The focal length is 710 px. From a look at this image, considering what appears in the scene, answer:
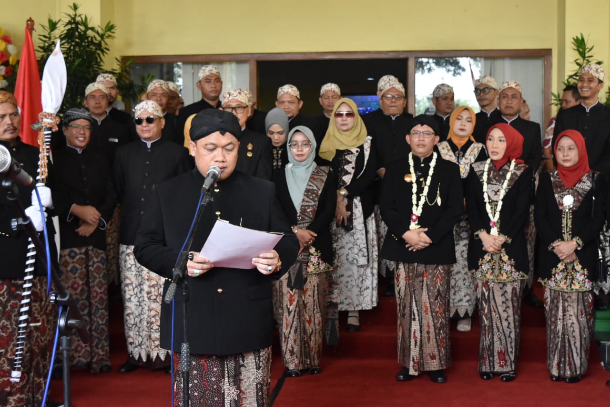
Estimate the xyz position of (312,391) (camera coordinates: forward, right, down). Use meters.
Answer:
(4.65, 0.05, 1.23)

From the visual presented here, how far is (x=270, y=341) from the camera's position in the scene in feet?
9.29

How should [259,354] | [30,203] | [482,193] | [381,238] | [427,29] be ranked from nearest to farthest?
[259,354] < [30,203] < [482,193] < [381,238] < [427,29]

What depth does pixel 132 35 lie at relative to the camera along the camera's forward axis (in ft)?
26.0

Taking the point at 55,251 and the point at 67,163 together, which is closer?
the point at 55,251

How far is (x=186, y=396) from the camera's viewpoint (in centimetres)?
239

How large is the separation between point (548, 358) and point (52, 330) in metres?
3.30

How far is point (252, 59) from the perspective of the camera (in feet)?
26.0

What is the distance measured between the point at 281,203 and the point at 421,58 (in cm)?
357

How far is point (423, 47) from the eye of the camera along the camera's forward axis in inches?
305

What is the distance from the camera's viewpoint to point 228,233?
7.88ft

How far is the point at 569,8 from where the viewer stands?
286 inches

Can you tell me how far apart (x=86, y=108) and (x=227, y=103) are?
1543 mm

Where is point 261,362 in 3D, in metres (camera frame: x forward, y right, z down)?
(2.79, -0.17, 0.62)

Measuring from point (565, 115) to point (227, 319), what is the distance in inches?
180

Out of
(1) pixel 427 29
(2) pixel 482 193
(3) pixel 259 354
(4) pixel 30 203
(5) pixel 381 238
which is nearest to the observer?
(3) pixel 259 354

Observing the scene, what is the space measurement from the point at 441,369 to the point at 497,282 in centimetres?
70

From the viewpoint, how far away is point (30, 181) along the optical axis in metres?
2.34

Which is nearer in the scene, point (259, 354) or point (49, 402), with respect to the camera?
point (259, 354)

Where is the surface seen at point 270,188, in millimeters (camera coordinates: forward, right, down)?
(2840, -136, -59)

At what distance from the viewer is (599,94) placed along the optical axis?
23.2 ft

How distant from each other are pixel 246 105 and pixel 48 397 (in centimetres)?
242

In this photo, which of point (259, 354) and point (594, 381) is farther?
point (594, 381)
